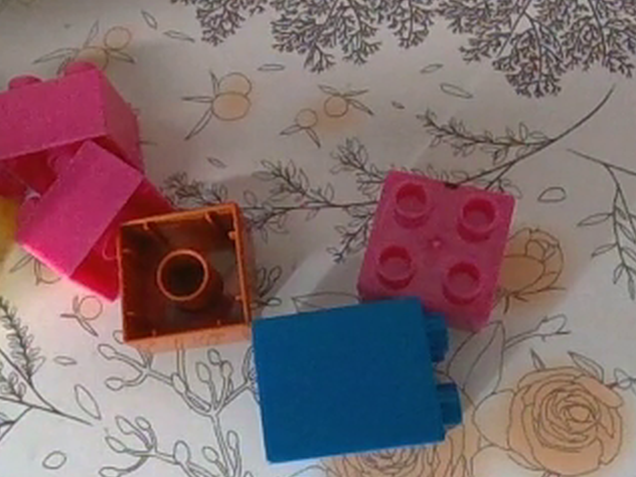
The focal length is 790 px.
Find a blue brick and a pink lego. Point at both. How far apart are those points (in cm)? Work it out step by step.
Blue brick: pixel (347, 383), depth ≈ 17.1 cm
Pink lego: pixel (437, 242), depth ≈ 18.7 cm
Difference across the image ≈ 3.8 cm
Depth difference = 18.7 − 17.1 = 1.6 cm
Total distance = √(difference across the image² + depth difference²) = √(3.8² + 1.6²) = 4.1 cm
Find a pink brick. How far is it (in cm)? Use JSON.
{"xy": [43, 119], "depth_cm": 20.2}
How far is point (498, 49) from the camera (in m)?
0.219
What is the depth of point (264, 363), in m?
0.175
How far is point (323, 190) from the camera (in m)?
0.217
